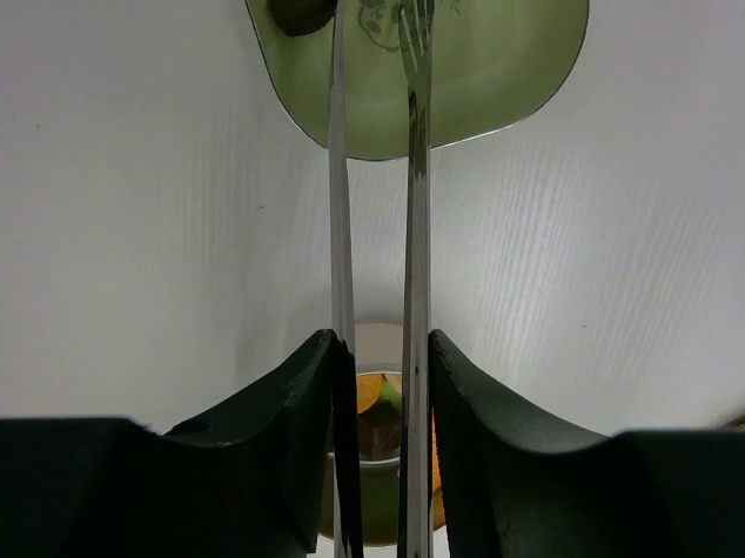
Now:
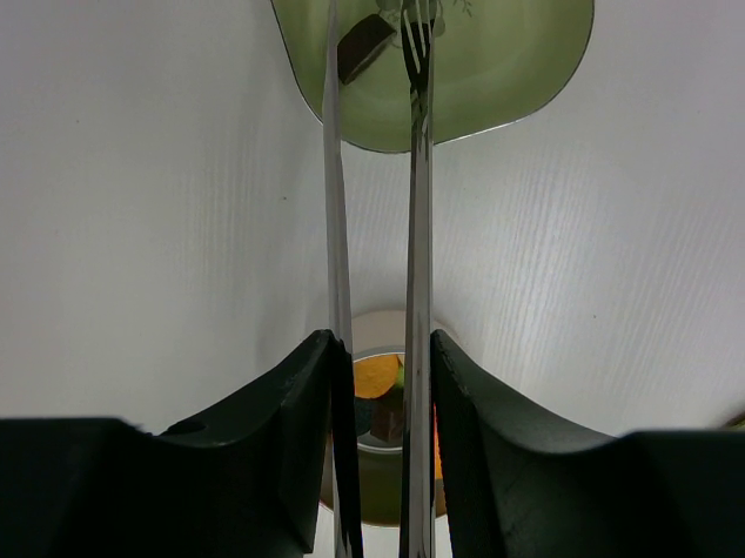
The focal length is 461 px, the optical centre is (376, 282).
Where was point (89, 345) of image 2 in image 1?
[57, 360]
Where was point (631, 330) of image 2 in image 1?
[621, 339]
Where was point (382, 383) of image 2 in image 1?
[365, 399]
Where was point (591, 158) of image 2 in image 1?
[583, 163]
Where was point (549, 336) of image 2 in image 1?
[538, 346]
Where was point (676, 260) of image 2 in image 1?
[667, 268]
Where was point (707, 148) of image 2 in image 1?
[702, 154]
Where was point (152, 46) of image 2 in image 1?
[114, 43]
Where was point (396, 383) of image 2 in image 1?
[380, 398]
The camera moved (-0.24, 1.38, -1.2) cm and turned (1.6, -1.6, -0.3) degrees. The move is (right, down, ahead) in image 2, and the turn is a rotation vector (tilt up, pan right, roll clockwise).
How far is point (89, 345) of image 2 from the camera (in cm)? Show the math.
In image 1: (57, 360)
Lens distortion: small
Without the rotation = (57, 360) rotated by (-1.6, 1.6, 0.3) degrees = (74, 370)
Shift in y = 370 − 345 = 25 px
Pixels from centre = 370 − 282 = 88 px
Depth = (focal length × move down − pixels from centre × move ahead) / shift = (461 × 1.38 − 88 × (-1.2)) / 25 = (636.18 − (-105.6)) / 25 = 741.78 / 25 = 29.7 cm
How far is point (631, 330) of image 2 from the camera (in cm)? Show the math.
In image 1: (621, 339)
Lens distortion: small
Without the rotation = (621, 339) rotated by (-1.6, 1.6, 0.3) degrees = (638, 354)
Shift in y = 354 − 330 = 24 px
Pixels from centre = 354 − 282 = 72 px
Depth = (focal length × move down − pixels from centre × move ahead) / shift = (461 × 1.38 − 72 × (-1.2)) / 24 = (636.18 − (-86.4)) / 24 = 722.58 / 24 = 30.1 cm
